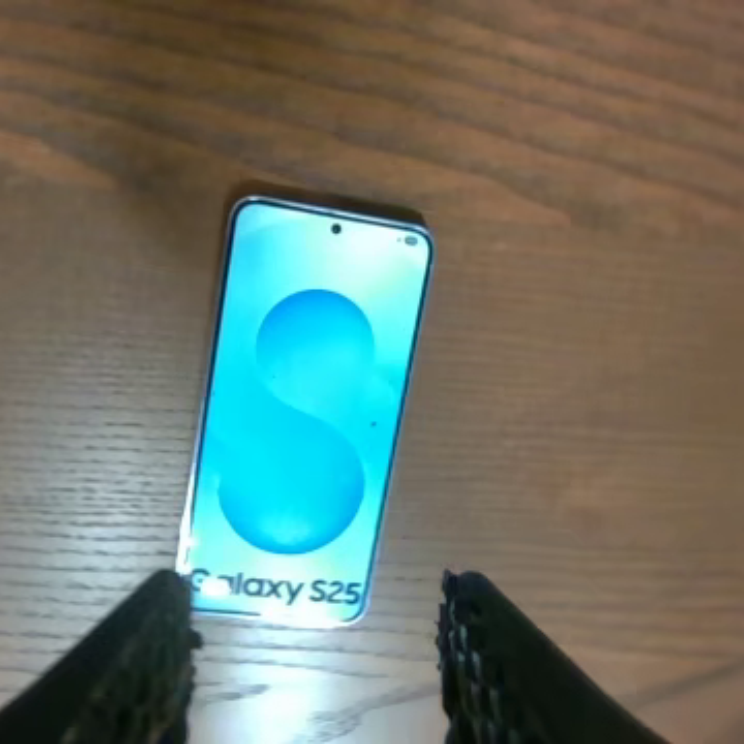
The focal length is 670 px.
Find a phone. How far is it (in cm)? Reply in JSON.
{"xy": [327, 261], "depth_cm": 22.1}
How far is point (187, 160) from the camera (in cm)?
21.6
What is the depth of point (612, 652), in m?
0.280
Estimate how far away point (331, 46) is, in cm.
21.8
